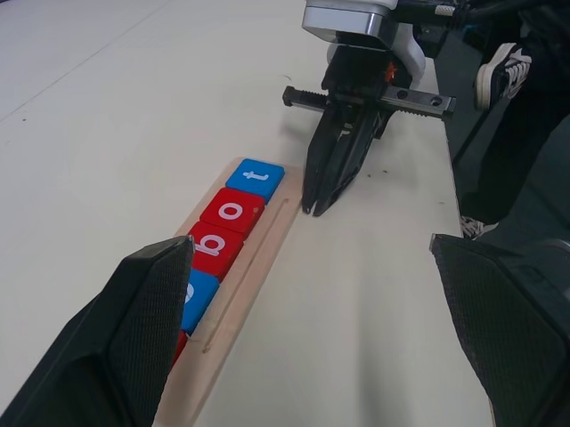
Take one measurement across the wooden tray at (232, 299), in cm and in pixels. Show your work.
Physical size ≈ 1.8 cm
Edges: (217, 292), (249, 308)
Apparent size = √((249 - 217)² + (308 - 292)²) = 36 px
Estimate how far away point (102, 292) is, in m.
0.068
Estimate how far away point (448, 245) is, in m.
0.094
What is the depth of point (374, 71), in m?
0.211
